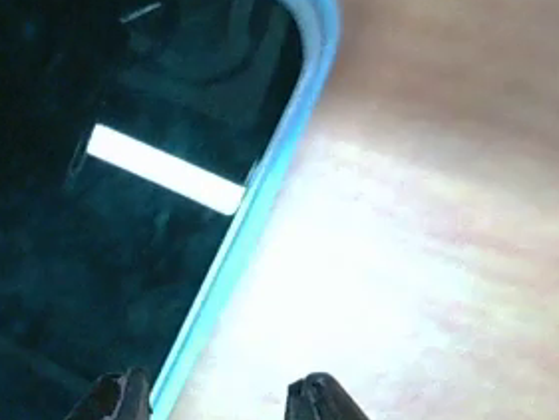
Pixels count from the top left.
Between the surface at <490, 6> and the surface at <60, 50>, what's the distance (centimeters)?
My estimate is 7cm.
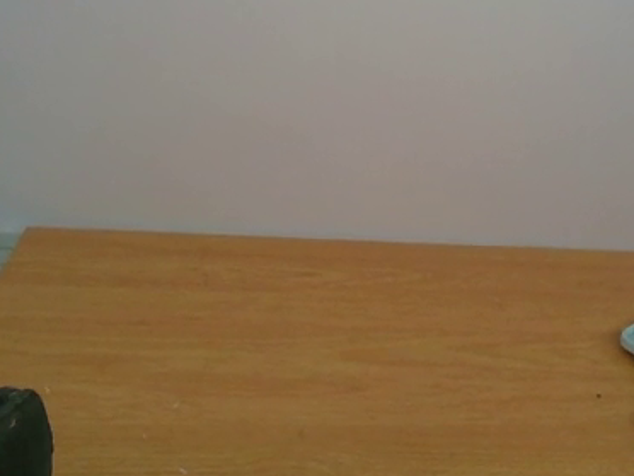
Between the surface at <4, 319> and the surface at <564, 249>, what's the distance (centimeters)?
My estimate is 59cm.
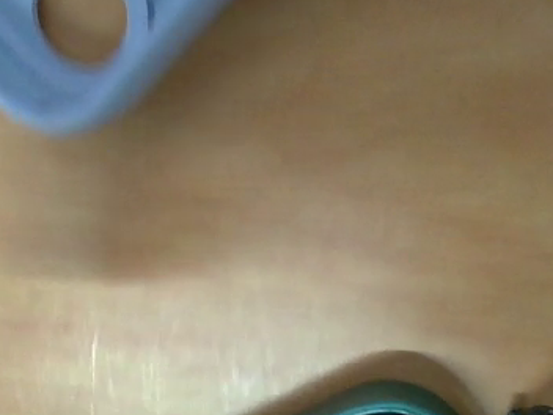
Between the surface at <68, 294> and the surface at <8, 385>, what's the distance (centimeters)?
My estimate is 3cm.
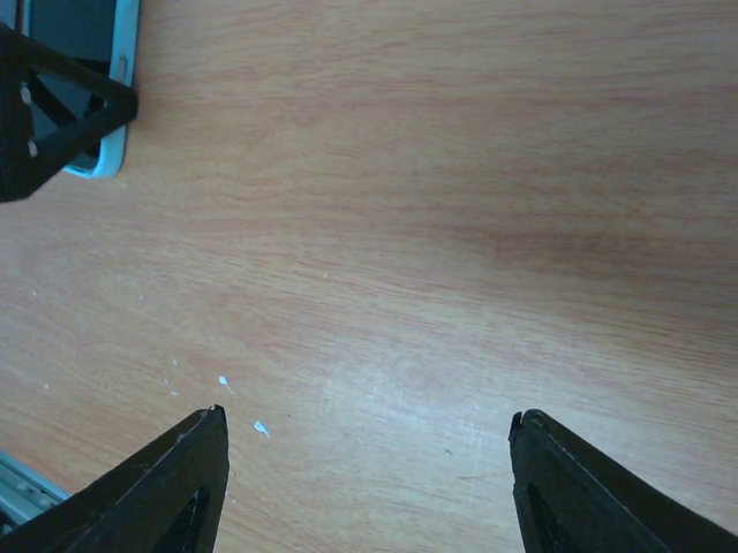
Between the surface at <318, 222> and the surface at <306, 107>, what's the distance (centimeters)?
My estimate is 5cm.
